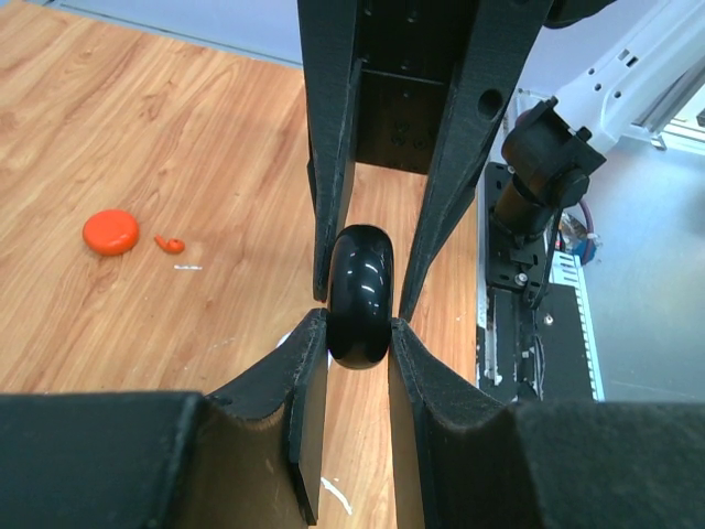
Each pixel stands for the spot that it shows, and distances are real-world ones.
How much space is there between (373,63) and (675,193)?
0.646 meters

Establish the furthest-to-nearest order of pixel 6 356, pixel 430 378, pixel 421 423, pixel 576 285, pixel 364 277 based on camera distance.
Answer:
pixel 576 285
pixel 6 356
pixel 364 277
pixel 430 378
pixel 421 423

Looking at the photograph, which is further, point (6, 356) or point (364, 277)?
point (6, 356)

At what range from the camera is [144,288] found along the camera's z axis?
0.402m

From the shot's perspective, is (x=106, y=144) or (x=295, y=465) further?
(x=106, y=144)

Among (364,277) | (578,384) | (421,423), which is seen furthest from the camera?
(578,384)

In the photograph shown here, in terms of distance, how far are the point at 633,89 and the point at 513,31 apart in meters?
0.312

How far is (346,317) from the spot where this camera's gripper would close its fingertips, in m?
0.024

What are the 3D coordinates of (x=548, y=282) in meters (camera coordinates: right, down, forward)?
(0.206, 0.016, 0.467)

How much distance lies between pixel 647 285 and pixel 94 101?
71.2cm

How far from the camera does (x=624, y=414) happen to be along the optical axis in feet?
0.108

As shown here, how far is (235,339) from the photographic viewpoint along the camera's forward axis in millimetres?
388

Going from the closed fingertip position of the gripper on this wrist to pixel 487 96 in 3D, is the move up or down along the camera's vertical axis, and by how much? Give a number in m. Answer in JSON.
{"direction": "up", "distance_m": 0.076}

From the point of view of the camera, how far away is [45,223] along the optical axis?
1.392ft

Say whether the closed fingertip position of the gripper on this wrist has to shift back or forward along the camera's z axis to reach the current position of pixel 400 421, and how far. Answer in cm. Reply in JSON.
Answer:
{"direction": "back", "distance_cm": 5.8}

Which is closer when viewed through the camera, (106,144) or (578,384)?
(578,384)

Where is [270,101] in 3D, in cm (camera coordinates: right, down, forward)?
(-12.2, -22.8, 58.7)

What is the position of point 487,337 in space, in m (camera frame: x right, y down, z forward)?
(0.129, 0.070, 0.433)

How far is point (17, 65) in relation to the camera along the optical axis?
0.546 m

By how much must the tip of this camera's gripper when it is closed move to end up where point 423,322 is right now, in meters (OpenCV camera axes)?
(0.065, 0.035, 0.282)

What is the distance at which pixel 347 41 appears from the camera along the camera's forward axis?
0.457 ft

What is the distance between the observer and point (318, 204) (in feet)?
0.509

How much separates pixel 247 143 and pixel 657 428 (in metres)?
0.553

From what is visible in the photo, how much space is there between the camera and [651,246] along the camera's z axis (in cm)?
54.7

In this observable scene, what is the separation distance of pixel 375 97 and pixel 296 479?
5.68 inches

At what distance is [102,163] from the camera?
47.9 centimetres

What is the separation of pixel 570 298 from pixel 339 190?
404 millimetres
